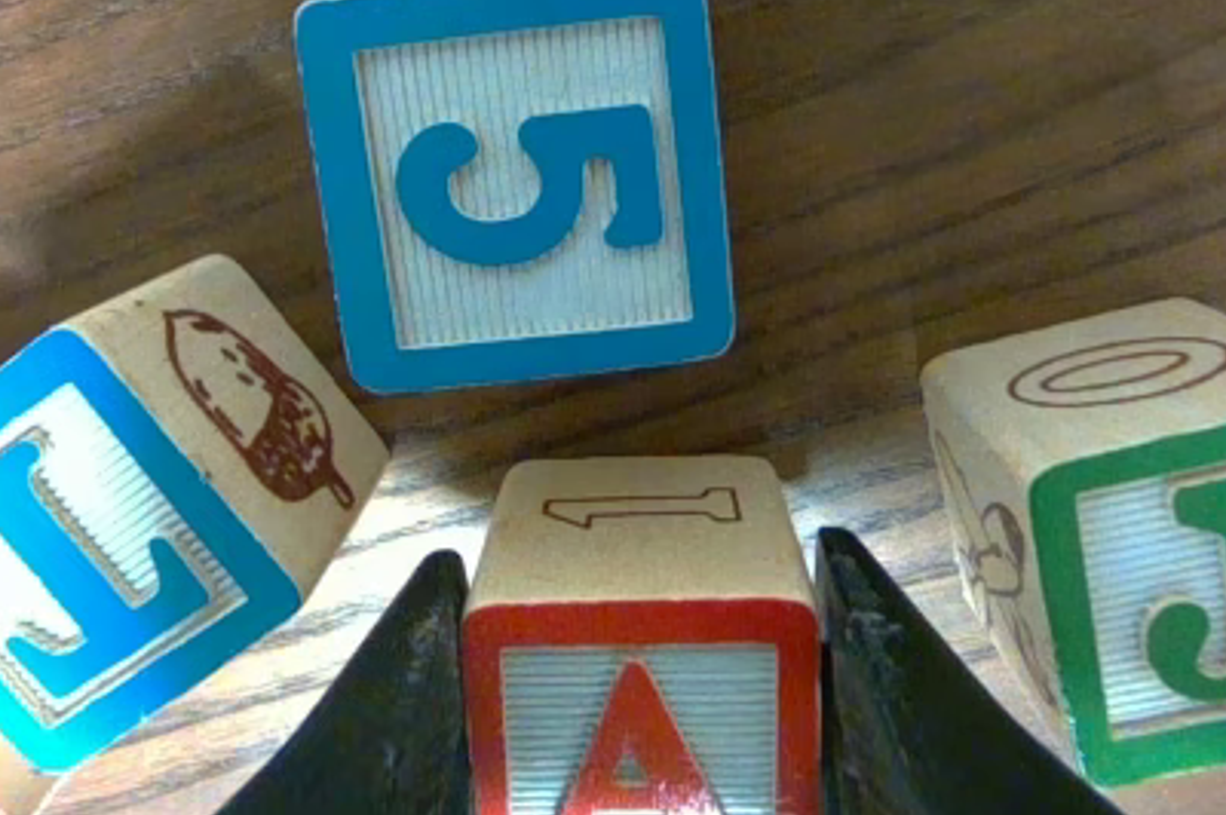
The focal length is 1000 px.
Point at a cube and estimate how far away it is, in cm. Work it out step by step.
Position in the image: (639, 608)
Edges: (464, 641), (816, 641)
Size in pixels = 816 − 464 = 352 px
True size ≈ 2.8 cm
Distance = focal length × true size / size in pixels = 1000 × 2.8 / 352 = 8.0 cm
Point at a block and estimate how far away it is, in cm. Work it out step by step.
Position in the image: (510, 93)
Edges: (322, 201), (718, 153)
Size in pixels = √((718 − 322)² + (201 − 153)²) = 399 px
True size ≈ 2.9 cm
Distance = focal length × true size / size in pixels = 1000 × 2.9 / 399 = 7.3 cm
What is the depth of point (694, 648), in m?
0.079
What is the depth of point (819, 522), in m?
0.111
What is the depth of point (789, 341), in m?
0.107
